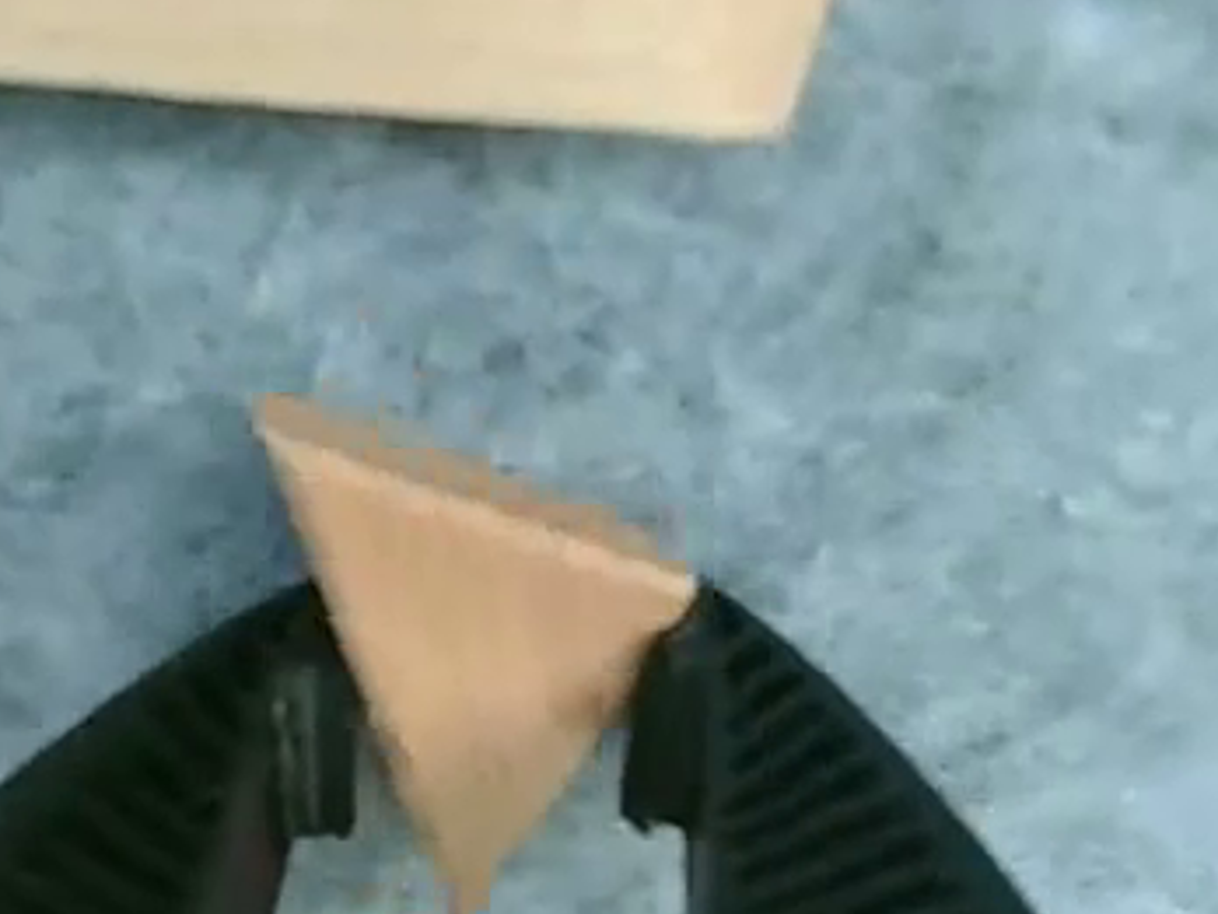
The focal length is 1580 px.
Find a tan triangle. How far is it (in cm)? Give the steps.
Pixel: (530, 590)
Edges: (353, 665), (653, 549)
Size in pixels = sqrt((653 - 353)**2 + (665 - 549)**2) = 322 px
Real size ~ 2.2 cm
Depth = focal length * real size / size in pixels = 1580 * 2.2 / 322 = 10.8 cm
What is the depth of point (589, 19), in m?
0.081
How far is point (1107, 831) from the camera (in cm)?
13.5
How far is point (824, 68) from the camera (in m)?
0.092
